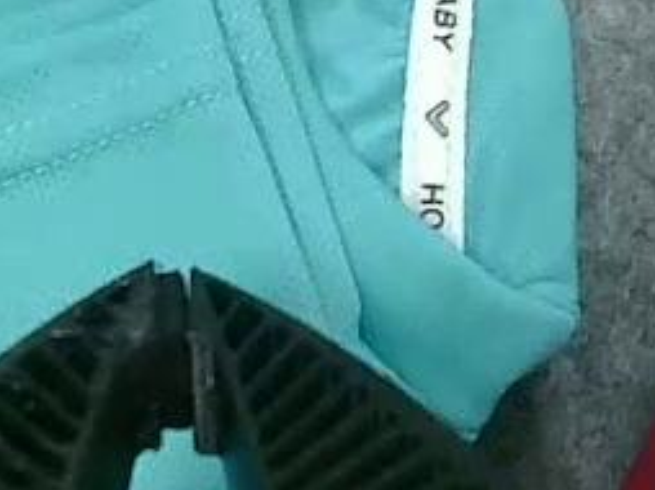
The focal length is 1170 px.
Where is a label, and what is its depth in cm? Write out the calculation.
Position in the image: (434, 96)
Endpoints: (405, 94), (466, 96)
Size in the image = sqrt((466 - 405)^2 + (96 - 94)^2) = 61 px
Actual size ≈ 1.0 cm
Depth = focal length * actual size / size in the image = 1170 * 1.0 / 61 = 19.2 cm
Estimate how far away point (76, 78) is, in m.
0.17
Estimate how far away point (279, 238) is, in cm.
16.5
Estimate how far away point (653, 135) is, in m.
0.21
